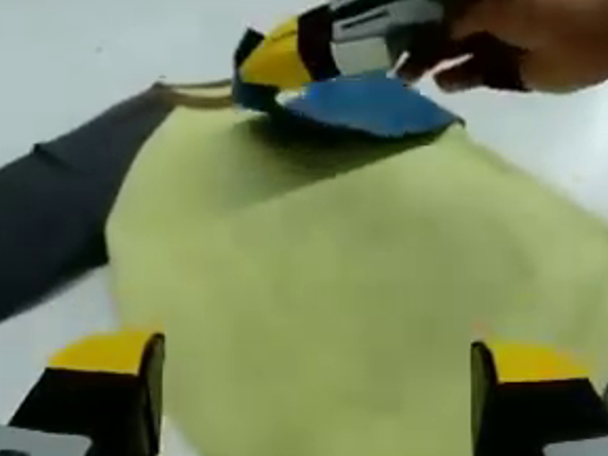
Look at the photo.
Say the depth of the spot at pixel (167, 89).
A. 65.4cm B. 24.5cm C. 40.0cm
C
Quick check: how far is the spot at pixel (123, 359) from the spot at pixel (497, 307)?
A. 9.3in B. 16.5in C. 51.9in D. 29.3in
A
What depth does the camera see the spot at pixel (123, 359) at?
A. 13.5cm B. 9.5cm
B
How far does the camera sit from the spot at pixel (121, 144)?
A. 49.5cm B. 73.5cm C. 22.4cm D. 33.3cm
D
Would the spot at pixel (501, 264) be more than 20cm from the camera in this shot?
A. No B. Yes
B
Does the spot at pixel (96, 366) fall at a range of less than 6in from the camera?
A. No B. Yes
B
